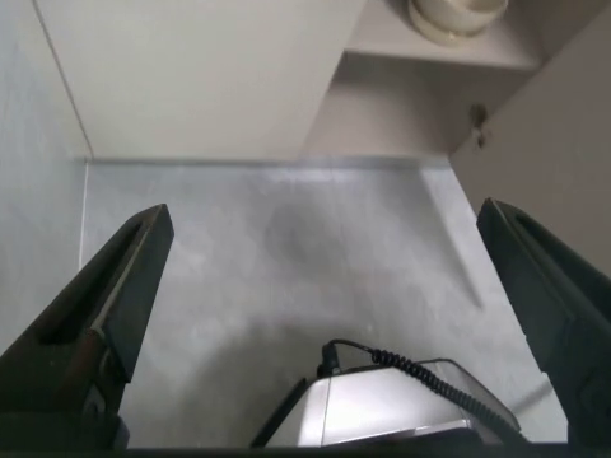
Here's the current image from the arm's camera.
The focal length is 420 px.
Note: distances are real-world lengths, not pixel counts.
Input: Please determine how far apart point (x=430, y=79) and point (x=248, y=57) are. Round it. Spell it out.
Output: twenty-four inches
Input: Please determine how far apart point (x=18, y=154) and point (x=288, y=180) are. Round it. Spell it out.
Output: twenty-two inches
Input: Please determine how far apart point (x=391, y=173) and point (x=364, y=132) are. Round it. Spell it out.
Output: eight inches
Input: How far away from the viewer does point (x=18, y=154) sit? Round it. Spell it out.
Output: twenty inches
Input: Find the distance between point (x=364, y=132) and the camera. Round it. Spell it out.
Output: thirty-six inches
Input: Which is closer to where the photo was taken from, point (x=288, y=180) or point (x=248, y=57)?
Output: point (x=248, y=57)
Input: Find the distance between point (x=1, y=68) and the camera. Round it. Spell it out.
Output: eighteen inches
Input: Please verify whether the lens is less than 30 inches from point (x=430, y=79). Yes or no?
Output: no
